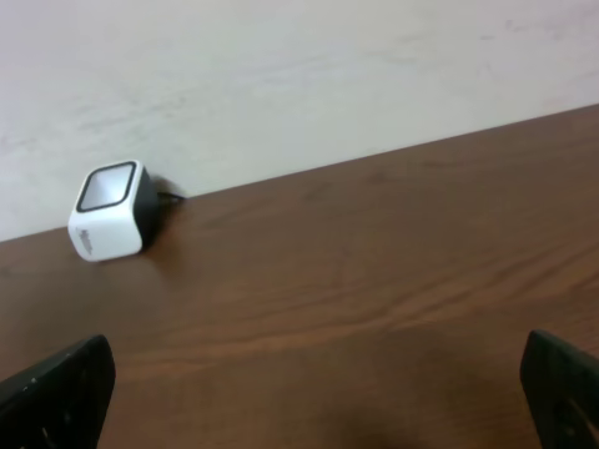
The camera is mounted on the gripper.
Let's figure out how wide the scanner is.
~11.5 centimetres.

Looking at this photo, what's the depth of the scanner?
~47.3 centimetres.

